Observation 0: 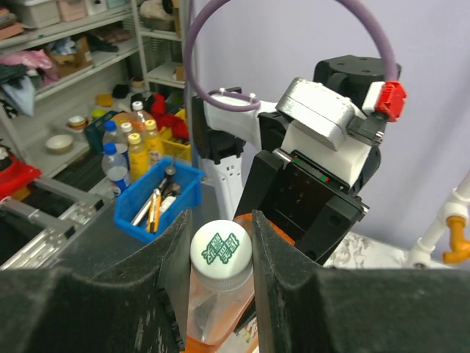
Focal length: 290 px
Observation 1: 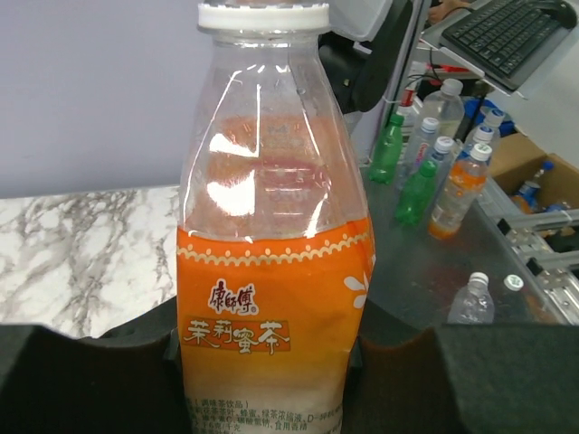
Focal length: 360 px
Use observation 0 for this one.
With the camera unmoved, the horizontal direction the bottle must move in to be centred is right.
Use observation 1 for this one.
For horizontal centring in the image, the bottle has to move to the left.
